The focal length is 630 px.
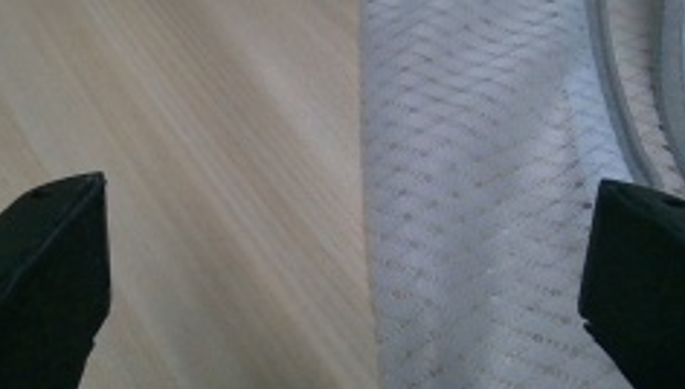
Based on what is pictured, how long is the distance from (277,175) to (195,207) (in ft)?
0.070

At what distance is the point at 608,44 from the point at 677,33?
0.018 metres

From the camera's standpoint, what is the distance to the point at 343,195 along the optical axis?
15.5cm

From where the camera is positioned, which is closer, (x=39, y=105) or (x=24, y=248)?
(x=24, y=248)

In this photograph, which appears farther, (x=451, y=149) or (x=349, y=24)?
(x=349, y=24)

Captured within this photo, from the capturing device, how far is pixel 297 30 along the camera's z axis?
179mm

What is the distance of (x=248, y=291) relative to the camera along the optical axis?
0.142 meters

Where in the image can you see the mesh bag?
(599, 175)

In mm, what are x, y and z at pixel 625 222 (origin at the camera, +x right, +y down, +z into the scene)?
(38, 4, 89)

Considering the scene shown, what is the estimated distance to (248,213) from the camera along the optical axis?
151 mm

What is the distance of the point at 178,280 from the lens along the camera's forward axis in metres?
0.141

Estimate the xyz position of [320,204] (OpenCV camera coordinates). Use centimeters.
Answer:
(-0.6, 0.2, 15.3)

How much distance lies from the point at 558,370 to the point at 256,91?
0.098 metres

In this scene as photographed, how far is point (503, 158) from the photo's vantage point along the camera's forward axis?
6.32 inches

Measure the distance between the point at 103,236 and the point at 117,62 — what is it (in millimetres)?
95

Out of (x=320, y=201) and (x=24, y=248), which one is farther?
(x=320, y=201)

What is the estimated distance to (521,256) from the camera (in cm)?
14.9

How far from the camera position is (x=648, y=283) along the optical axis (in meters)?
0.085
